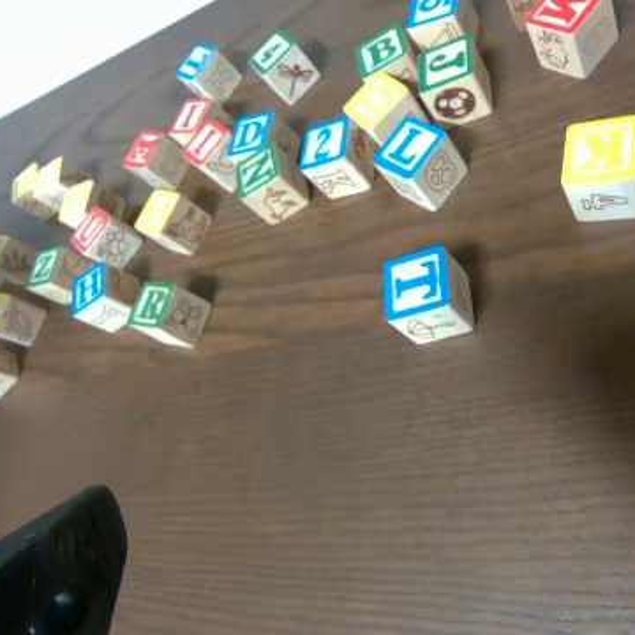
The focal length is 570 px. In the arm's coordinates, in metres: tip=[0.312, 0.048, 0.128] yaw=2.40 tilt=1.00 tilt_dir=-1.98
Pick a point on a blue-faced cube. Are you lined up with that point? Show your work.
Blue-faced cube: at (427, 298)
Where the gripper would land if it went straight down: (573, 577)
Error right in the picture ≈ -0.039 m
Error up in the picture ≈ 0.106 m
Picture right, in the arm's axes = (cos(yaw), sin(yaw)) = (cos(2.40), sin(2.40)) = (-0.737, 0.675)
Picture up, in the arm's axes = (-sin(yaw), cos(yaw)) = (-0.675, -0.737)
Move = error right · picture right + error up · picture up = -0.039 · (-0.737, 0.675) + 0.106 · (-0.675, -0.737) = (-0.043, -0.104) m
Target = tip + move = (0.312, 0.048) + (-0.043, -0.104) = (0.269, -0.056) m
Distance to move = √((-0.043)² + (-0.104)²) = 0.113 m
Lined up (within 0.02 m)? 0.113 ≥ 0.02, so no
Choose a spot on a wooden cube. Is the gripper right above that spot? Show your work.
Wooden cube: at (607, 170)
Where the gripper would land if it went straight down: (573, 577)
Error right in the picture ≈ 0.041 m
Error up in the picture ≈ 0.142 m
Picture right, in the arm's axes = (cos(yaw), sin(yaw)) = (cos(2.40), sin(2.40)) = (-0.737, 0.675)
Picture up, in the arm's axes = (-sin(yaw), cos(yaw)) = (-0.675, -0.737)
Move = error right · picture right + error up · picture up = 0.041 · (-0.737, 0.675) + 0.142 · (-0.675, -0.737) = (-0.126, -0.077) m
Target = tip + move = (0.312, 0.048) + (-0.126, -0.077) = (0.186, -0.029) m
Distance to move = √((-0.126)² + (-0.077)²) = 0.148 m
Lined up (within 0.02 m)? 0.148 ≥ 0.02, so no
